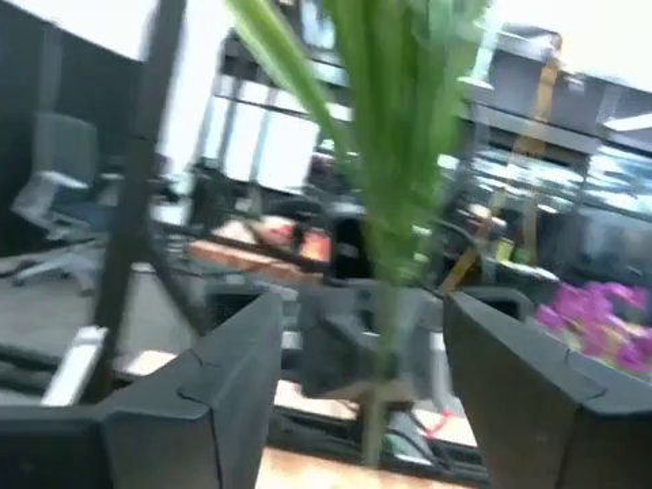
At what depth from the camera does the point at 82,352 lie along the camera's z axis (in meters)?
0.516

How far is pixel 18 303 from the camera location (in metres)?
2.514

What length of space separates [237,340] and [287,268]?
1.543 metres

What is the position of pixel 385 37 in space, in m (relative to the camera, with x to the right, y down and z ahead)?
(0.017, -0.058, 0.123)

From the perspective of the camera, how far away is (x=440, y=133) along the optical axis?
130mm

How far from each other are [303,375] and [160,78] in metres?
0.409

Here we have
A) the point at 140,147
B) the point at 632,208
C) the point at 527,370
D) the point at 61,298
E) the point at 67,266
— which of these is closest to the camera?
the point at 527,370

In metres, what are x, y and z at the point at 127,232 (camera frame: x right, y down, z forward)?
(-0.234, -0.014, 0.520)

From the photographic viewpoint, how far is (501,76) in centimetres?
416.4

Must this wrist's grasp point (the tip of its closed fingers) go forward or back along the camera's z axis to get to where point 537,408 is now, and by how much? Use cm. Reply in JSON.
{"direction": "back", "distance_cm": 4.1}

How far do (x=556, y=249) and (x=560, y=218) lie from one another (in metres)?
0.317

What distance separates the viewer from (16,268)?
114.34 inches

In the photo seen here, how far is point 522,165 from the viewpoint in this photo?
4280 mm

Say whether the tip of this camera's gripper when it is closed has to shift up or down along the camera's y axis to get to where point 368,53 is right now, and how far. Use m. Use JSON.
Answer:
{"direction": "up", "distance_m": 0.072}

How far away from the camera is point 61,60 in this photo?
2.730 meters

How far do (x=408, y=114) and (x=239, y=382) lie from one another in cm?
9.2

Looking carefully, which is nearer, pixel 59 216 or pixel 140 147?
pixel 140 147

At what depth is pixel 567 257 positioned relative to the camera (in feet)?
14.358

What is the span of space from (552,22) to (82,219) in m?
4.008

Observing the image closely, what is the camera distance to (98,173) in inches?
116.27

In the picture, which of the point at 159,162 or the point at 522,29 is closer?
the point at 159,162

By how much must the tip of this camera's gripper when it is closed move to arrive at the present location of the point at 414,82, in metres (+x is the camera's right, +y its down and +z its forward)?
(0.014, -0.064, 0.016)

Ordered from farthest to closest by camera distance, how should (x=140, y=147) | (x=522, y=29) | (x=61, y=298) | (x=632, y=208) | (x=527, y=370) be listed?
(x=632, y=208)
(x=522, y=29)
(x=61, y=298)
(x=140, y=147)
(x=527, y=370)

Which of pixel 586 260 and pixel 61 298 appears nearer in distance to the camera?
pixel 61 298

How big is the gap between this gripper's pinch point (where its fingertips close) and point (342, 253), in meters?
0.169

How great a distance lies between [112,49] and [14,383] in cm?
296.5

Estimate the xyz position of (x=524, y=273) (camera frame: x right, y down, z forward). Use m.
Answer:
(2.000, 0.293, 4.389)
